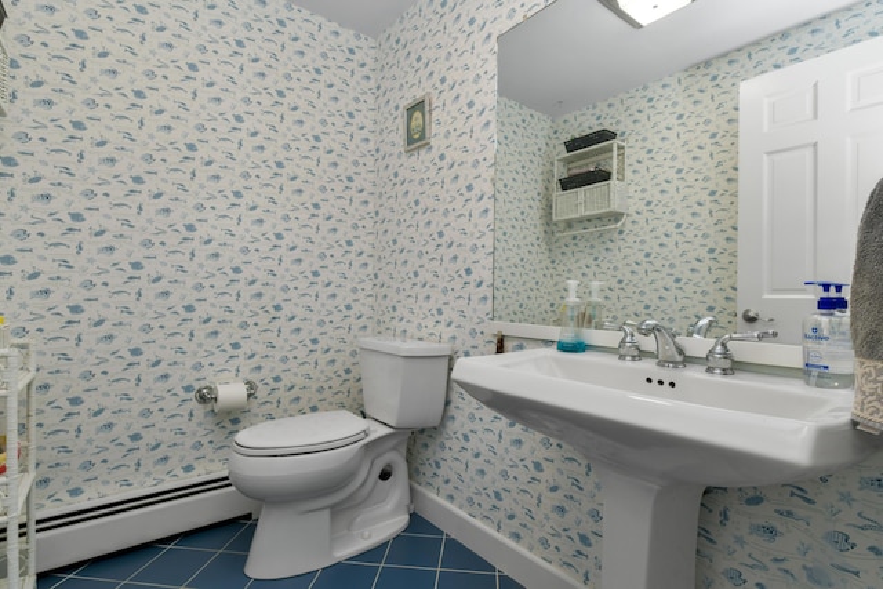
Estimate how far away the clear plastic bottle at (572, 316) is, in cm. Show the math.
Opposite edges: (577, 280), (568, 352)
Physical span ≈ 21.2 cm
Span in pixels = √((577 − 568)² + (352 − 280)²) = 73 px
Focal length ≈ 440 px
Distance = focal length × physical span ÷ span in pixels = 440 × 21.2 ÷ 73 = 127.8 cm
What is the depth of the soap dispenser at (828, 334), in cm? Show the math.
Opposite edges: (828, 281), (828, 388)
Physical span ≈ 19.5 cm
Span in pixels = 388 − 281 = 107 px
Distance = focal length × physical span ÷ span in pixels = 440 × 19.5 ÷ 107 = 80.2 cm
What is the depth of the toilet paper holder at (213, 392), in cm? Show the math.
Opposite edges: (193, 394), (257, 390)
Physical span ≈ 25.3 cm
Span in pixels = √((257 − 193)² + (394 − 390)²) = 64 px
Distance = focal length × physical span ÷ span in pixels = 440 × 25.3 ÷ 64 = 173.9 cm
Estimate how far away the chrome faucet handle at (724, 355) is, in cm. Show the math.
Opposite edges: (717, 375), (769, 330)
Physical span ≈ 14.8 cm
Span in pixels = √((769 − 717)² + (375 − 330)²) = 69 px
Distance = focal length × physical span ÷ span in pixels = 440 × 14.8 ÷ 69 = 94.4 cm
